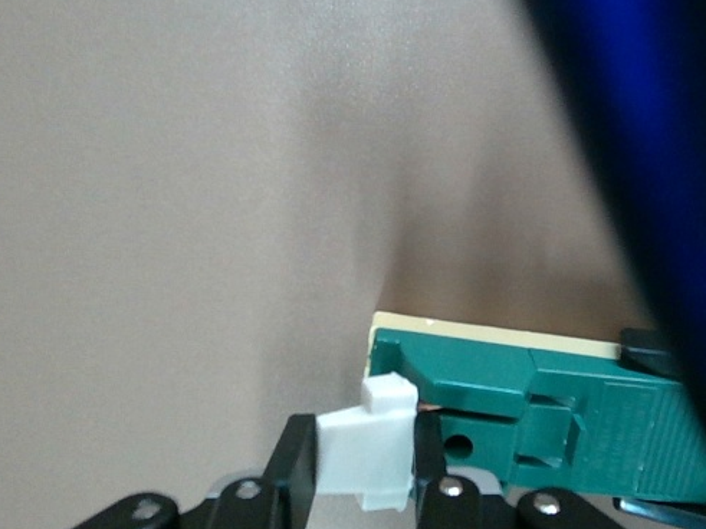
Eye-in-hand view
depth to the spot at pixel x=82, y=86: 196 millimeters.
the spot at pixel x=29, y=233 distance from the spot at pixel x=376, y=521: 173 millimeters.
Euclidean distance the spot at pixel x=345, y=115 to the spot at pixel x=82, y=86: 91 millimeters.
